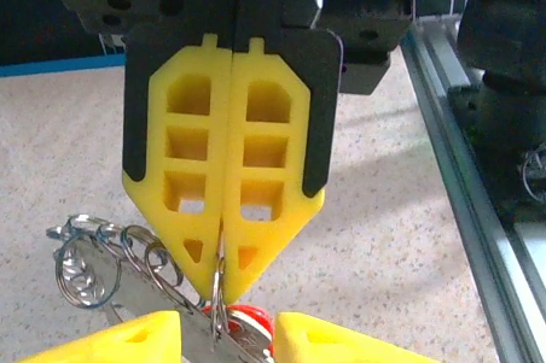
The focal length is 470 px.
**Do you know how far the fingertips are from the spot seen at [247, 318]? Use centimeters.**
approx. 3.1 centimeters

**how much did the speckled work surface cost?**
Can't tell its price from the photo.

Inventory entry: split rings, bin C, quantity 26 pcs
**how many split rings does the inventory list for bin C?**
26 pcs

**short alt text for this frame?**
Yellow gripper fingers over a pale speckled surface

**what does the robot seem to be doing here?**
handling metal rings

